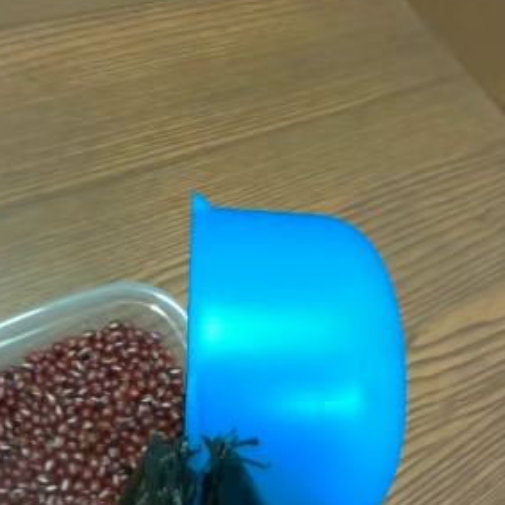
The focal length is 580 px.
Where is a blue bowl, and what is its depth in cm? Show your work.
Pixel: (295, 339)
Opposite edges: (189, 363), (405, 369)
Span in pixels = √((405 − 189)² + (369 − 363)²) = 216 px
True span ≈ 3.9 cm
Distance from the camera = focal length × true span ÷ span in pixels = 580 × 3.9 ÷ 216 = 10.5 cm
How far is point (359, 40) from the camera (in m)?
0.572
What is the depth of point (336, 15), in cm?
58.4
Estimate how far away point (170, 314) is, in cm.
31.6
